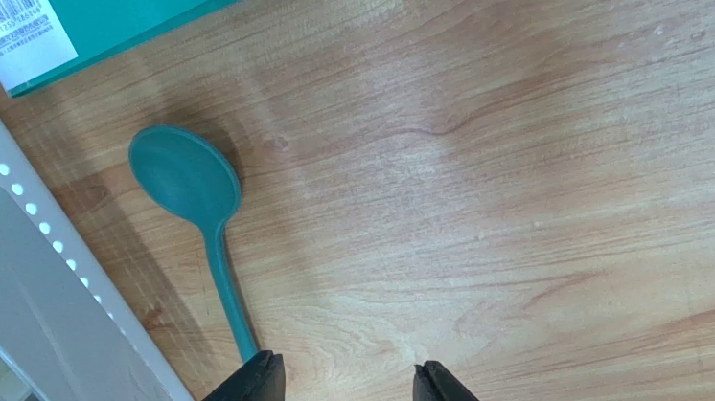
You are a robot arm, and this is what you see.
Query: Would lining up on the teal spoon at column 202, row 210 mean heading right? Write absent for anything that's not in the picture.
Result: Nope.
